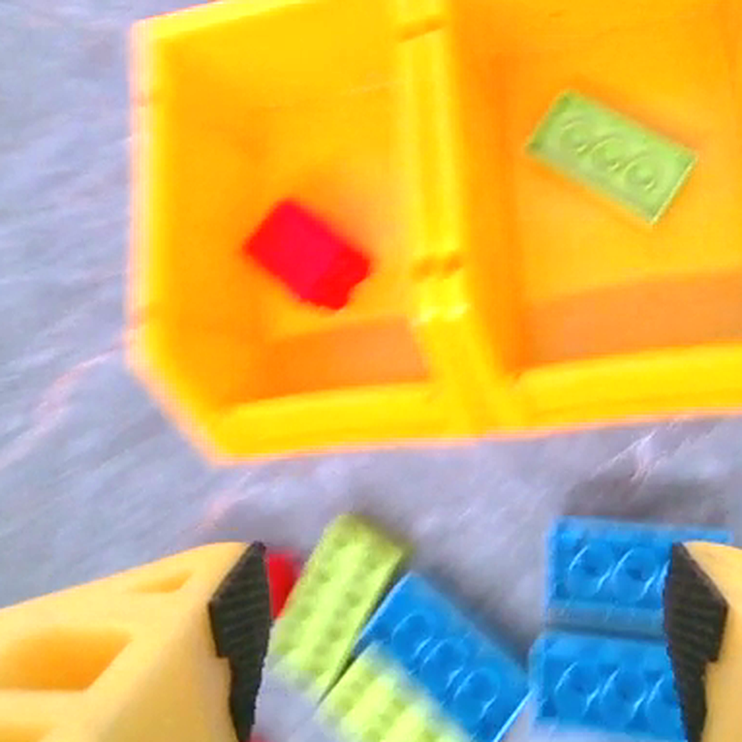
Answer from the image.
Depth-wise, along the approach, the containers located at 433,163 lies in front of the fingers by 18.4 cm.
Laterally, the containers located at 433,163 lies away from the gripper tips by 1.1 cm left.
